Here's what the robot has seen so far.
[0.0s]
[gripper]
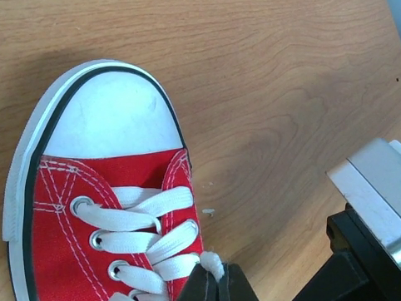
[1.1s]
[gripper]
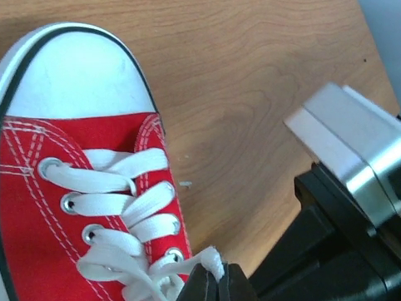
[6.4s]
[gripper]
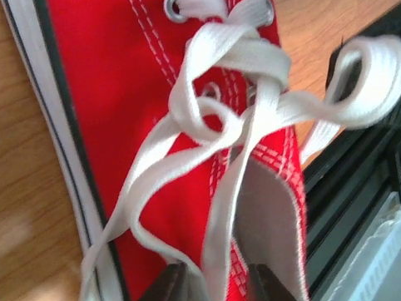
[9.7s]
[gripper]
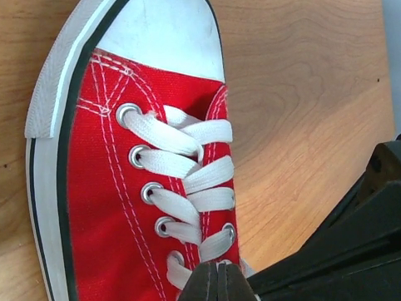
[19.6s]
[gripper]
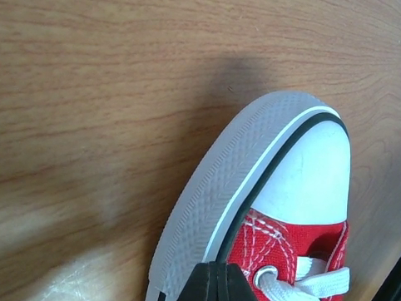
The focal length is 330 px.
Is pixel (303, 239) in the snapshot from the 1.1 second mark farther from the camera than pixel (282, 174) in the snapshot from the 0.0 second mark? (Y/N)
N
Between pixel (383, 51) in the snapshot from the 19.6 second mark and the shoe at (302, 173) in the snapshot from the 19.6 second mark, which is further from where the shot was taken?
Pixel (383, 51) in the snapshot from the 19.6 second mark
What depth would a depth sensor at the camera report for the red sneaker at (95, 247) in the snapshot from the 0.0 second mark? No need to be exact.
14 cm
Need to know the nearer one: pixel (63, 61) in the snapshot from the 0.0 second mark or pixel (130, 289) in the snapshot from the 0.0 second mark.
Pixel (130, 289) in the snapshot from the 0.0 second mark
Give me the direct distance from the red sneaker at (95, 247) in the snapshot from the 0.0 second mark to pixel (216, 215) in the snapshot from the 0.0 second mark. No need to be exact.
10 cm
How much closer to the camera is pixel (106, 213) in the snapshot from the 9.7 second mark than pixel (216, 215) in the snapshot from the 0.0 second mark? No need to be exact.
10 cm
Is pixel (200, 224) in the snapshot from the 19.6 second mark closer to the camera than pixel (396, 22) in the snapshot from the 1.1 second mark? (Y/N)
Y
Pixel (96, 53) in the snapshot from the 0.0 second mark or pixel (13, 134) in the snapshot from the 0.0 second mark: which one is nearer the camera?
Pixel (13, 134) in the snapshot from the 0.0 second mark
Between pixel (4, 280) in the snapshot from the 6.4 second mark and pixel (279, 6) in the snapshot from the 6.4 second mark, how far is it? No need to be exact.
19 cm
